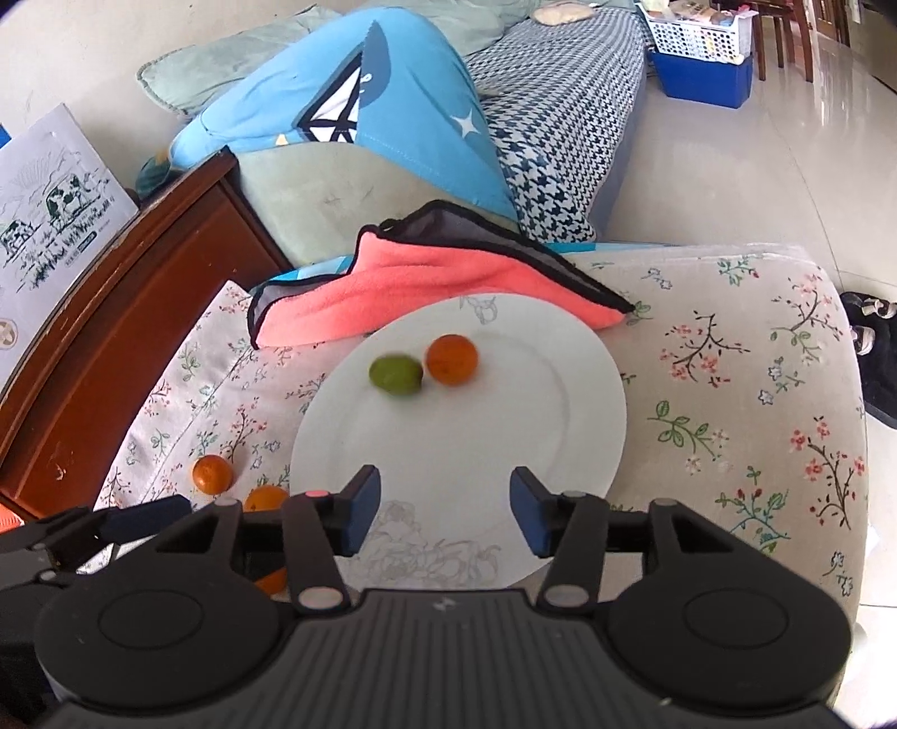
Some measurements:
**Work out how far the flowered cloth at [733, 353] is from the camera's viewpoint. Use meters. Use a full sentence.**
The flowered cloth at [733, 353] lies at roughly 0.201 m from the camera.

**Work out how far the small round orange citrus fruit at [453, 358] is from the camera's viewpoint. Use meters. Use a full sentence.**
The small round orange citrus fruit at [453, 358] lies at roughly 0.246 m from the camera.

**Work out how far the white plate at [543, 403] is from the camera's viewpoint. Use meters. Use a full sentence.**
The white plate at [543, 403] lies at roughly 0.226 m from the camera.

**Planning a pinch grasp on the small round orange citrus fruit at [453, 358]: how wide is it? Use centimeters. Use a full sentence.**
The span of the small round orange citrus fruit at [453, 358] from edge to edge is 3.1 cm.

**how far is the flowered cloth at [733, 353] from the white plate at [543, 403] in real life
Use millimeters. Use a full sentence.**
As the crow flies, the white plate at [543, 403] to the flowered cloth at [733, 353] is 121 mm.

